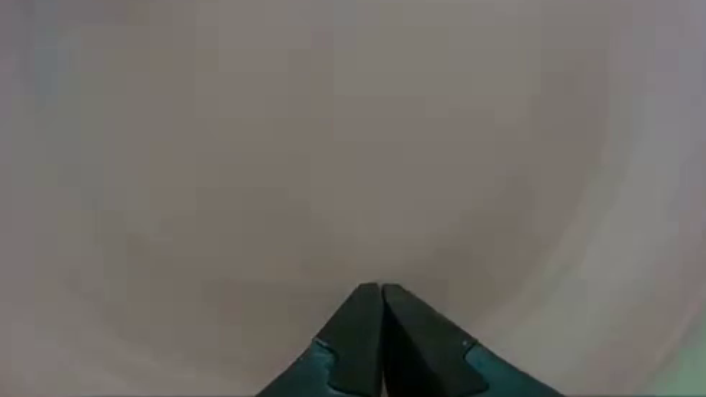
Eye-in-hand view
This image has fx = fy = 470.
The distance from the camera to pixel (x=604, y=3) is 10.7 cm.
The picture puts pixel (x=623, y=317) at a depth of 10.2 cm.
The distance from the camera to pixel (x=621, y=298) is 10.2 cm.
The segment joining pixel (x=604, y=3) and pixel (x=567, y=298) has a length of 6.7 cm.
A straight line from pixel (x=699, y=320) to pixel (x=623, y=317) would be 1.4 cm long.
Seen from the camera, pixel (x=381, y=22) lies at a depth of 11.2 cm.
